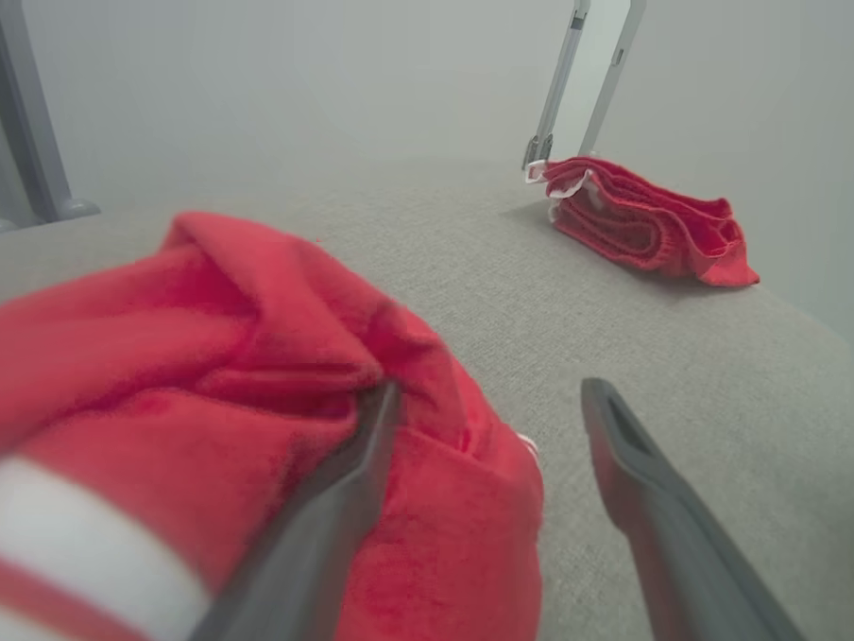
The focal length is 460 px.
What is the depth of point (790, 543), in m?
0.200
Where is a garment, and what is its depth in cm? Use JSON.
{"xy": [659, 230], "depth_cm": 32.2}
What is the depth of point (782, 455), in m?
0.244
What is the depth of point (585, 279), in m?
0.322
